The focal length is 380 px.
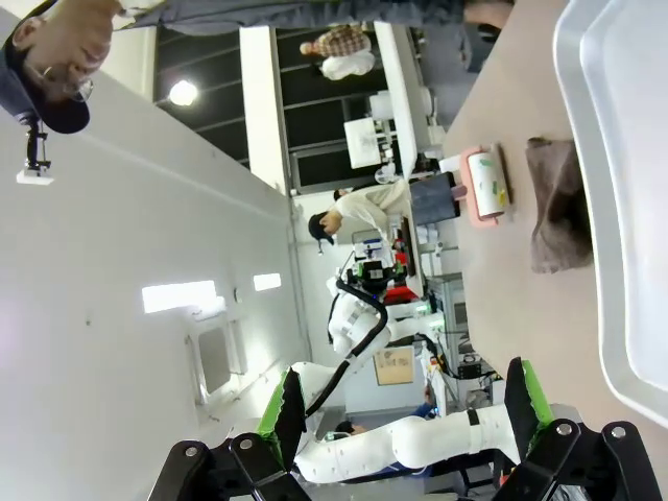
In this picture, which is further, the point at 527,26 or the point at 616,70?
the point at 527,26

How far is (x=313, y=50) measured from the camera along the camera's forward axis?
462.2 cm

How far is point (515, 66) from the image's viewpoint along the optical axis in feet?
1.42

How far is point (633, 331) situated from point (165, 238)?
2693 millimetres

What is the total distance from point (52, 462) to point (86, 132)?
172.8cm

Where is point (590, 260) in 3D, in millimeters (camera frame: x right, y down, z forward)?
(282, -1, 344)

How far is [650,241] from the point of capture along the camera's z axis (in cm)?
23.1

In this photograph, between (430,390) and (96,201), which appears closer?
(96,201)

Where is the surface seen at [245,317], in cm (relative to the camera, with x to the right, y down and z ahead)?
(-81.7, 55.7, 368.5)

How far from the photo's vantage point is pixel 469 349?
2.18 meters

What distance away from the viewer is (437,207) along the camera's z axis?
0.64m

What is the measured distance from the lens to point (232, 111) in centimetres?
554.1

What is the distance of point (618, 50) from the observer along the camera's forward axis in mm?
211

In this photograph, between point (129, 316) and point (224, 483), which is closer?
point (224, 483)

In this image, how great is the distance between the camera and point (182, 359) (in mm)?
2475

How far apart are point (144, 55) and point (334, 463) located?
572.9cm

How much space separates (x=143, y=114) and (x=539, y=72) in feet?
8.88

